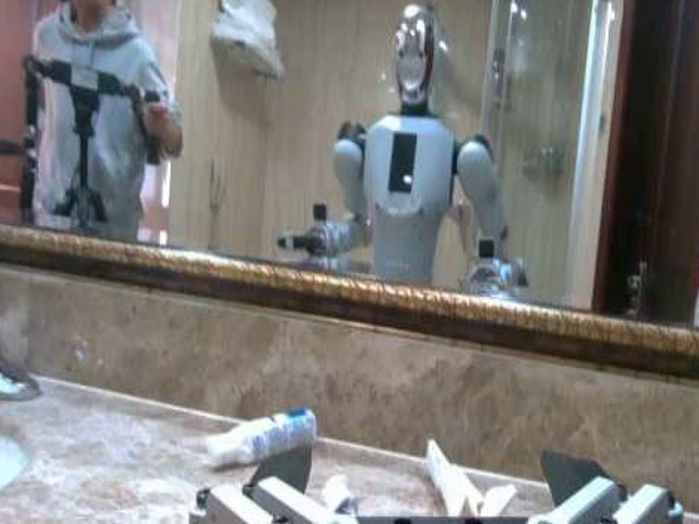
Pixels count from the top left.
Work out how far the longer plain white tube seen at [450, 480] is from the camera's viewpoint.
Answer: 50.8 centimetres.
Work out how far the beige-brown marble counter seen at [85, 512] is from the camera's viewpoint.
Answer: 48.8 centimetres.
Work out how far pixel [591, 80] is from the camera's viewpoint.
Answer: 212.4 centimetres.
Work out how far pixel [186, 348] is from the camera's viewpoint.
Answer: 74.3 centimetres.
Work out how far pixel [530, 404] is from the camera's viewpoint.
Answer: 60.9 centimetres.
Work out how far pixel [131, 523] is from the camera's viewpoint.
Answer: 47.5 centimetres.
